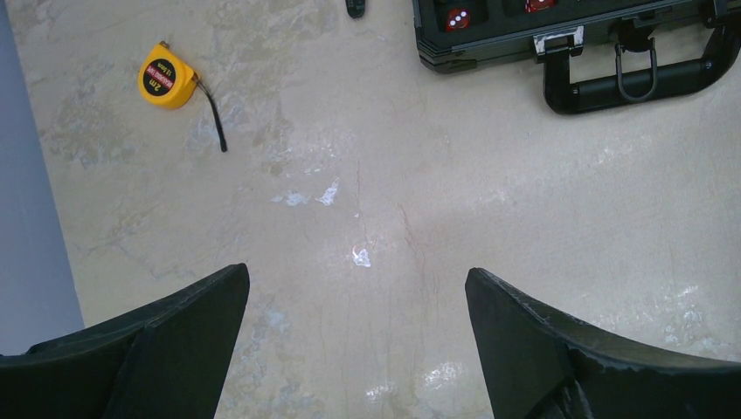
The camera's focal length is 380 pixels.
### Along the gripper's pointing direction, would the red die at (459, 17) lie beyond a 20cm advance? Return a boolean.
true

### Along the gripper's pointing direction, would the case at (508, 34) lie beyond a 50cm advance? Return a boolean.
false

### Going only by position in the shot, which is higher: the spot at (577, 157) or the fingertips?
the spot at (577, 157)

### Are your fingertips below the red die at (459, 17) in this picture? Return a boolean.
true

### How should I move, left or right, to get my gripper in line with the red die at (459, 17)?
right

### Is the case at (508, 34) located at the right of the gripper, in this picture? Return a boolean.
true

